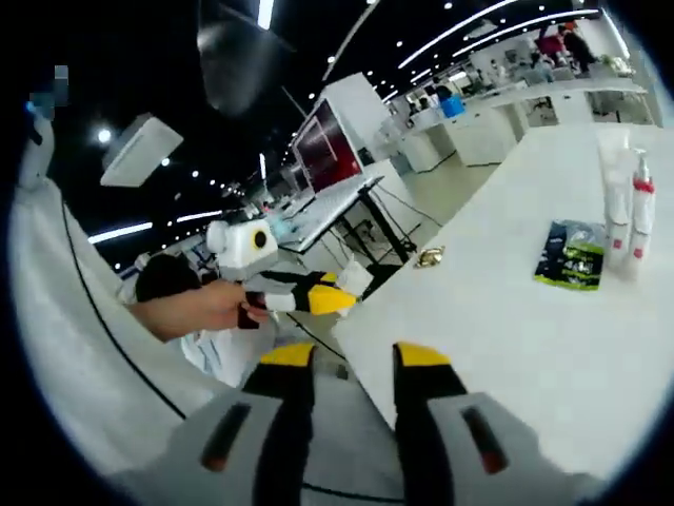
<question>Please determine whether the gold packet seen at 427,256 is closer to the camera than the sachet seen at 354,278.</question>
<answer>no</answer>
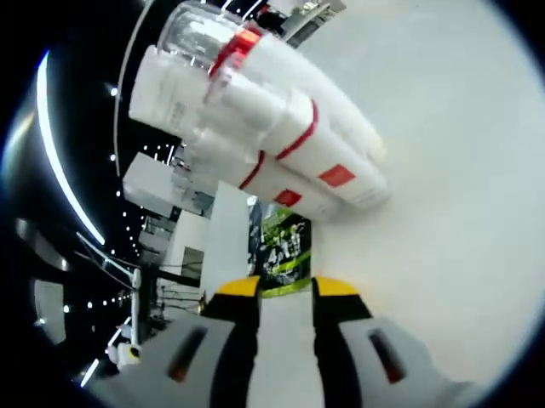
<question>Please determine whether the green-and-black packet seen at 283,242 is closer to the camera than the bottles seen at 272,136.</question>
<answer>no</answer>
